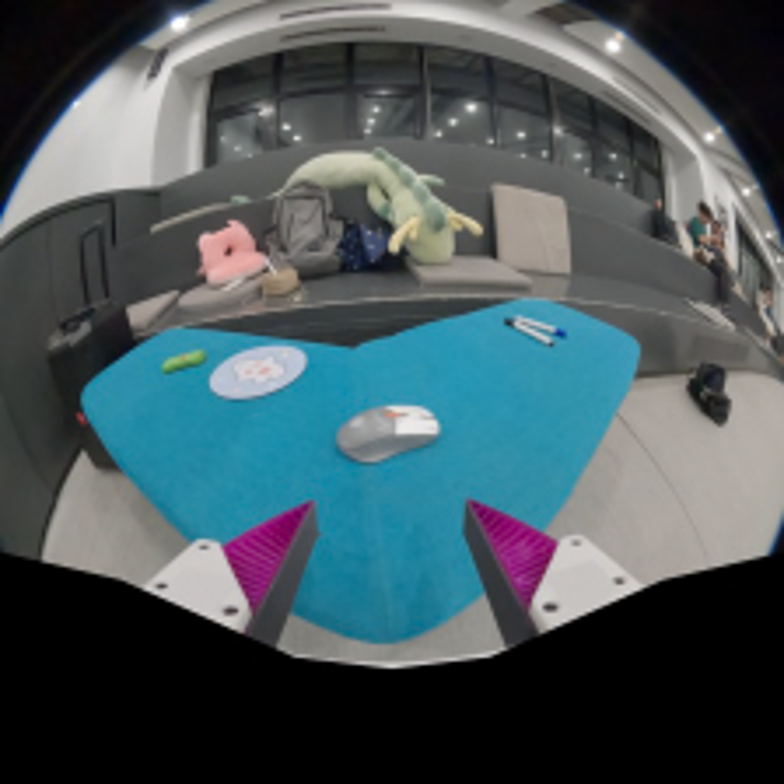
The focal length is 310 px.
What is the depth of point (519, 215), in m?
1.278
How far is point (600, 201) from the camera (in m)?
1.722
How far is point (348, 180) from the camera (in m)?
1.169
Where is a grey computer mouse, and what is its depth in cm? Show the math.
Position in the image: (386, 432)
Opposite edges: (339, 448), (432, 415)
Apparent span = √((432 - 339)² + (448 - 415)²) = 99 px
Physical span ≈ 12.3 cm
Distance from the camera = focal length × physical span / apparent span = 310 × 12.3 / 99 = 38.5 cm
